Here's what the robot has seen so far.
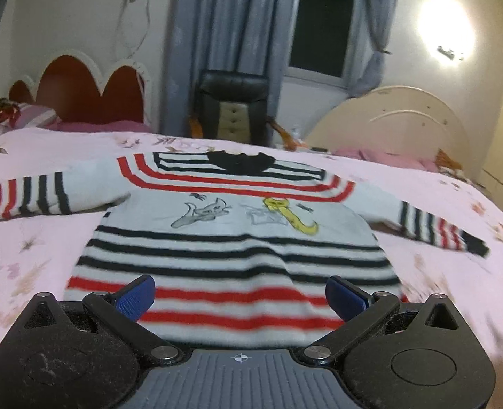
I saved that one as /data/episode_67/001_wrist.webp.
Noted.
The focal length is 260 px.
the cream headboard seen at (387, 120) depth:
1811 mm.
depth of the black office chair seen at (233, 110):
1544 mm.
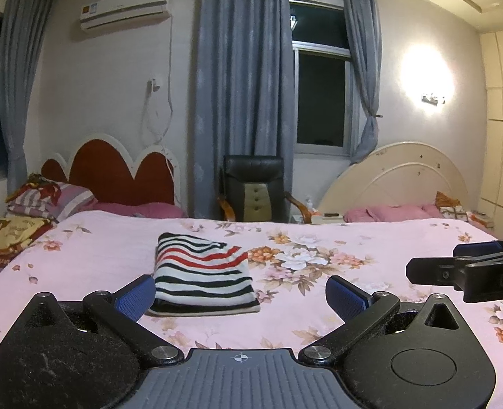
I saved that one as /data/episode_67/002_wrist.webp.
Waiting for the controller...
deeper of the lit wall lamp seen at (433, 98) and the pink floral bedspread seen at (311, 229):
The lit wall lamp.
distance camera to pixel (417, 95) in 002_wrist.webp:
1971 mm.
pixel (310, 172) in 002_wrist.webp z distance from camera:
2181 mm.
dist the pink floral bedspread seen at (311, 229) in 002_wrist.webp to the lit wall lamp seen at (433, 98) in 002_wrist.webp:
2245 mm.
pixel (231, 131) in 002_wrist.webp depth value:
1908 mm.
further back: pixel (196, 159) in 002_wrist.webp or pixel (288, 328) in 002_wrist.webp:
Pixel (196, 159) in 002_wrist.webp.
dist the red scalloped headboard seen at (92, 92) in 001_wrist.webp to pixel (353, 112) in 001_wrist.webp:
1972 mm.
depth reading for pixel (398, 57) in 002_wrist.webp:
1857 mm.
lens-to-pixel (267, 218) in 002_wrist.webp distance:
1917 mm.
